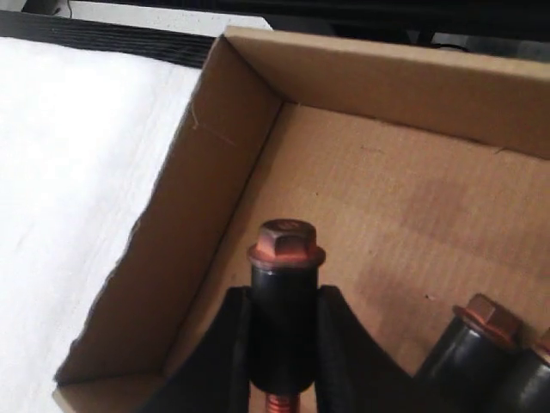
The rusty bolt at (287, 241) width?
It's about 0.016 meters across.

